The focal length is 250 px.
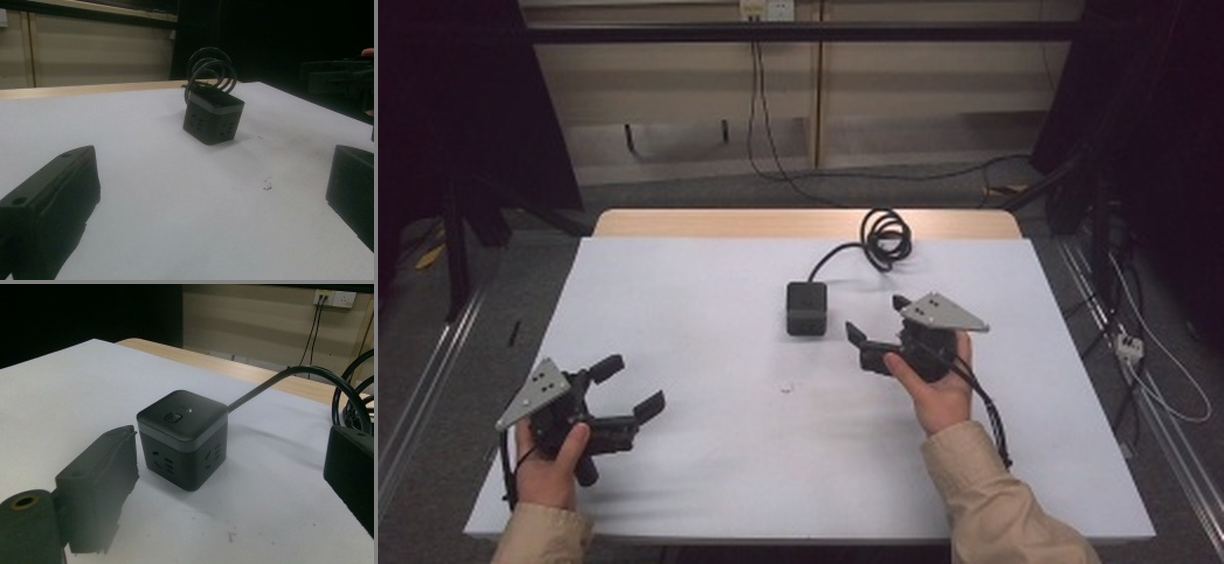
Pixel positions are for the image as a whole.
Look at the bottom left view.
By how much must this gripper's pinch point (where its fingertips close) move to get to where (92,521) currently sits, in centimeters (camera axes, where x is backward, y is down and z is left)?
(4.2, 2.0, 4.3)

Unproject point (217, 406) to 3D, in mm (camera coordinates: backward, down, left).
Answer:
(-213, -14, -26)

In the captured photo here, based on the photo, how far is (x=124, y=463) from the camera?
88mm

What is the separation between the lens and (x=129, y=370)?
1.388ft

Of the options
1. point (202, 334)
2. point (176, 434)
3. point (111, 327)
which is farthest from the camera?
point (202, 334)

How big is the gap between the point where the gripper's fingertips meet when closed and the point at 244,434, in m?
0.169

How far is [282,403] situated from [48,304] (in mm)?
729

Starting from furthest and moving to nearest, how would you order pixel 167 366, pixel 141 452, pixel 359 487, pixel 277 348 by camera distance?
pixel 277 348, pixel 167 366, pixel 141 452, pixel 359 487

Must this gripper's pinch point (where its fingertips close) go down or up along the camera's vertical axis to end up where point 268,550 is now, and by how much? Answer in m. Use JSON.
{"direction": "down", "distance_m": 0.081}

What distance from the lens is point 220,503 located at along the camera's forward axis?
8.01 inches

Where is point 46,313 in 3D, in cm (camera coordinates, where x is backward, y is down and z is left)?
(-74.2, -31.0, 39.3)

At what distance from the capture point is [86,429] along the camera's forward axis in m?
0.298

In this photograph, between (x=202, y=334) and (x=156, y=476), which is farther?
(x=202, y=334)

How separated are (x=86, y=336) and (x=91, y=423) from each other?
2.179 ft

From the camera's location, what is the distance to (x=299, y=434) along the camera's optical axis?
26.9 cm

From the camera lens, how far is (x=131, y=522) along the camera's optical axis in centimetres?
19.6

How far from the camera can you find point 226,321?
1.511 m

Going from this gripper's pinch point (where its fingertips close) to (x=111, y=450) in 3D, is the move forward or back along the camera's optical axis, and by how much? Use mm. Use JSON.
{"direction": "back", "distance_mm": 29}

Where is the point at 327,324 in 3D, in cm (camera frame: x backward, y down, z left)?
(-120.3, -49.8, -70.1)

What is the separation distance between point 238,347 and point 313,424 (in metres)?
1.368

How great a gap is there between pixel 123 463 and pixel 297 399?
296mm

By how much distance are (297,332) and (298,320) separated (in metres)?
0.059

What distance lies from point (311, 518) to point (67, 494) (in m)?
0.182

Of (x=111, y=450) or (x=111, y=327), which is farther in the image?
(x=111, y=327)

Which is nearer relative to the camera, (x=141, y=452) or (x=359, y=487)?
(x=359, y=487)

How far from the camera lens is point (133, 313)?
3.271 ft

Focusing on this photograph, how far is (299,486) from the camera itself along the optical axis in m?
0.212
